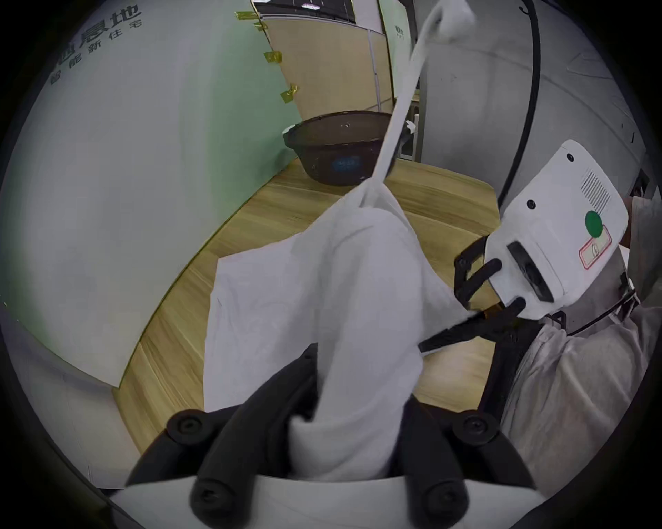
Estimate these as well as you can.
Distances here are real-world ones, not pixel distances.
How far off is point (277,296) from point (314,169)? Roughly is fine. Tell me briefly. Roughly 37 centimeters.
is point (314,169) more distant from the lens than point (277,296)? yes
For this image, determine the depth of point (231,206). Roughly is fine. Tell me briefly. I'd say 55 centimeters.
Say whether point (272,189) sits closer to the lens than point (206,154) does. no
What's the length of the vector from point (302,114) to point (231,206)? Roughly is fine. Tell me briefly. Estimated: 51 centimeters.
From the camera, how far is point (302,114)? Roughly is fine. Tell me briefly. 66 centimeters, roughly.
